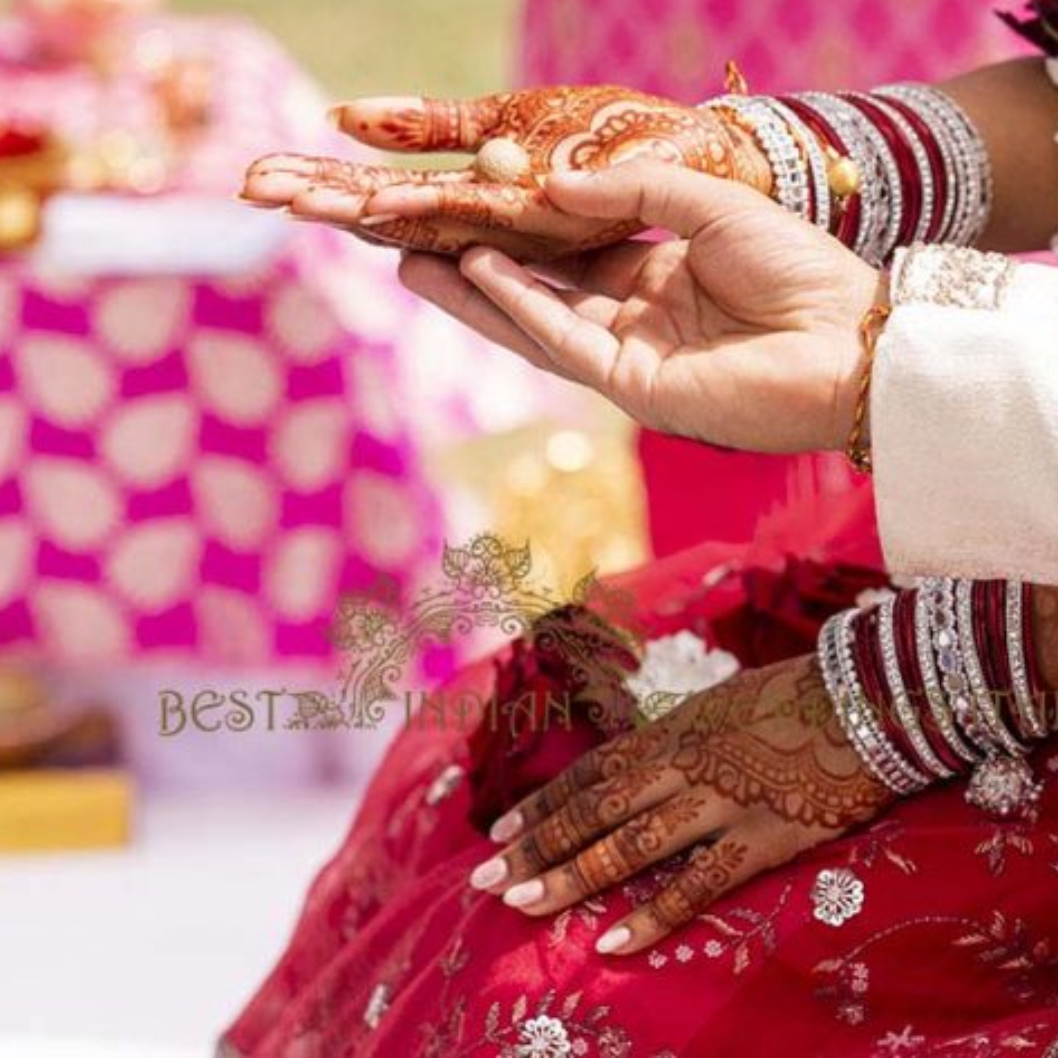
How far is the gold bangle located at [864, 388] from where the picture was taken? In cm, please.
Approx. 161.2 centimeters.
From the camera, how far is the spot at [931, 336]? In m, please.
Approx. 1.600 meters.
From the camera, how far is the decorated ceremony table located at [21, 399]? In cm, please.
Approx. 283.8 centimeters.
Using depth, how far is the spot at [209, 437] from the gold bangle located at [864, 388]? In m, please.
Approx. 1.304 meters.
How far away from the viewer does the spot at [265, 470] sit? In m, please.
Approx. 2.861 meters.
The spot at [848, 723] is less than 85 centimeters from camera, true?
No.
